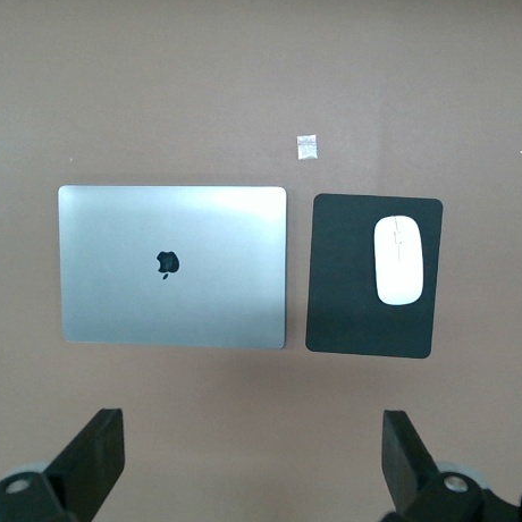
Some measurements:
Teleop here, how wide is the white mouse near (397, 238) so I can set the jaws (metres)?
roughly 0.058 meters

how wide would u say the silver laptop near (168, 266) is
Use metres.
roughly 0.210 meters

If you measured the white mouse near (397, 238) with a tape, what would you get along its longest side (metres)?
roughly 0.111 meters

